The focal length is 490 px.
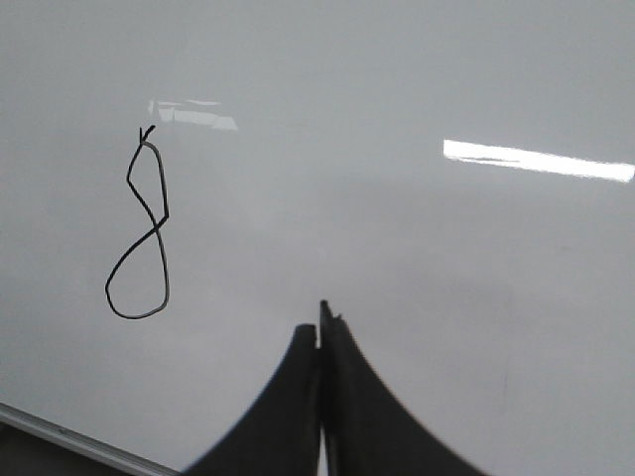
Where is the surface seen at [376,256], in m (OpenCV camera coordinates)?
(0.044, 0.021, 0.342)

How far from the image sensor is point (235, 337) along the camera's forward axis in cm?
38.5

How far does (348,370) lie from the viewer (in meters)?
0.089

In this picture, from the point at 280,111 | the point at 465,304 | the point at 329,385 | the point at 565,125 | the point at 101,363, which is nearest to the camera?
the point at 329,385

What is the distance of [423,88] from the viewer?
323 millimetres

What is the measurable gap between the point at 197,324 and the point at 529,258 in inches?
9.96

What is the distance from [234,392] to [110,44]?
30.0cm

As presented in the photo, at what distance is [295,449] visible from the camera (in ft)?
0.218

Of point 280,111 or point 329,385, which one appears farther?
point 280,111

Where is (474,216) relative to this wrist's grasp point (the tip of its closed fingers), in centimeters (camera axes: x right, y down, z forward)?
(10.1, -3.8, 20.2)

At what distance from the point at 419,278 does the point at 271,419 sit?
26.9 cm

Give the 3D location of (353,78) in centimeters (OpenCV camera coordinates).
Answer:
(2.7, -10.2, 33.9)

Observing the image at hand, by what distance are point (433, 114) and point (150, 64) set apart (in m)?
0.228

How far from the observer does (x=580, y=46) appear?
292mm

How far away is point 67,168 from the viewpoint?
431 mm

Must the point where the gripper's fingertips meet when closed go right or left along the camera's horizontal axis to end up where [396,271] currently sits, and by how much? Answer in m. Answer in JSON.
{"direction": "right", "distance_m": 0.054}

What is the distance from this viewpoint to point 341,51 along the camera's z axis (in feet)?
1.115

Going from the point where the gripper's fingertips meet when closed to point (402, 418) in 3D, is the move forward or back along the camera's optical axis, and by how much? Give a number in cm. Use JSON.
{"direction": "back", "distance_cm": 4.2}

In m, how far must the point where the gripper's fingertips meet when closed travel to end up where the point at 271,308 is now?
0.261

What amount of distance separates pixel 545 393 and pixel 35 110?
0.462m

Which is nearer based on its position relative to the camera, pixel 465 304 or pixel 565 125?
pixel 565 125

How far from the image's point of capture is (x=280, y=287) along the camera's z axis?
1.212ft

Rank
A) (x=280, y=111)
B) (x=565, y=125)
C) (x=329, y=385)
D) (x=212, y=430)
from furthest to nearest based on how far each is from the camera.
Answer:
1. (x=212, y=430)
2. (x=280, y=111)
3. (x=565, y=125)
4. (x=329, y=385)

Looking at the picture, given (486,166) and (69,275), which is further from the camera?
(69,275)

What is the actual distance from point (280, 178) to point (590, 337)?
0.751 feet

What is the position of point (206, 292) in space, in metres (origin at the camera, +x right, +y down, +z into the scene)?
(-0.086, 0.053, 0.392)

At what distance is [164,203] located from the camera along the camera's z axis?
0.402 metres
